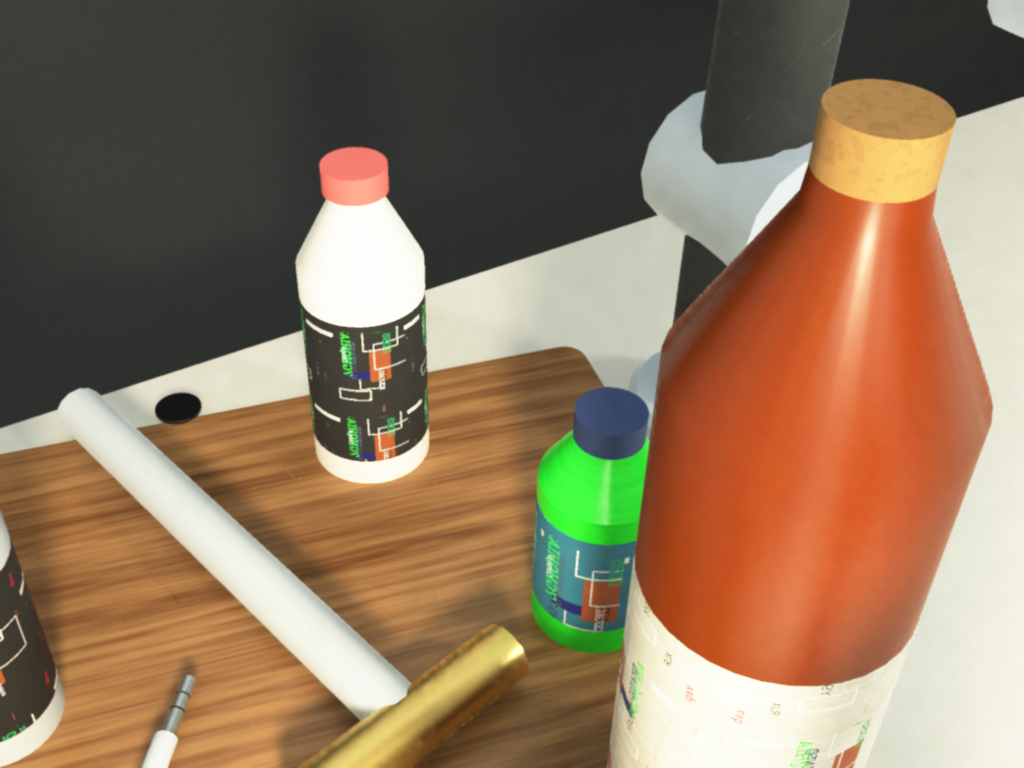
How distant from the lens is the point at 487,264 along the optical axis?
119.5 centimetres

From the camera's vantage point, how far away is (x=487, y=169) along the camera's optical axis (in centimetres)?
112.6

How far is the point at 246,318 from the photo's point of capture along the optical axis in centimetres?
107.5

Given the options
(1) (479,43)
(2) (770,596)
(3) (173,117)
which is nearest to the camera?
(2) (770,596)

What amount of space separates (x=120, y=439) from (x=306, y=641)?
0.162 metres

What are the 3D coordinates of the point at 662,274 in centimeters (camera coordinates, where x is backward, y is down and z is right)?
(-77.3, -7.0, 9.6)

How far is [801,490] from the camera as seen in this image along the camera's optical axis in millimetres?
294

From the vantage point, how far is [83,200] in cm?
92.9

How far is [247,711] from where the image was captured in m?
0.512

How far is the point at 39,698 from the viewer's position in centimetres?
48.6

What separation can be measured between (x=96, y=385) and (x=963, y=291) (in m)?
0.697

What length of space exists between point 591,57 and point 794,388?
0.881 metres

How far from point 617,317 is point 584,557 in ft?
0.862

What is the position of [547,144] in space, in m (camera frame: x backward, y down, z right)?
(-1.148, -0.228, 0.034)

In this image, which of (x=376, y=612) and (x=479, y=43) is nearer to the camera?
(x=376, y=612)

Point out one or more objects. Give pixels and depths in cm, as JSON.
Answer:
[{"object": "hammer", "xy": [299, 614], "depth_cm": 52.0}, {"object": "plug", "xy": [170, 727], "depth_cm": 49.5}]

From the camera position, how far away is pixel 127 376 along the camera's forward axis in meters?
1.042

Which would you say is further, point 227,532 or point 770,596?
point 227,532
